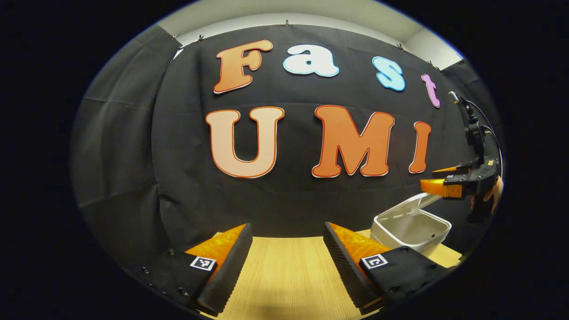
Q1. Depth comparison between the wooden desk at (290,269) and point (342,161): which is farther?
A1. point (342,161)

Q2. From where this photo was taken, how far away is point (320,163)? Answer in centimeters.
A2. 53.4

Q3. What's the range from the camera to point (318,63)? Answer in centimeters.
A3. 50.0

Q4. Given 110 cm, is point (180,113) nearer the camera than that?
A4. yes

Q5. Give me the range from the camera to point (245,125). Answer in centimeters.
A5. 54.0

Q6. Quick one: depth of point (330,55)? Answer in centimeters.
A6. 48.8

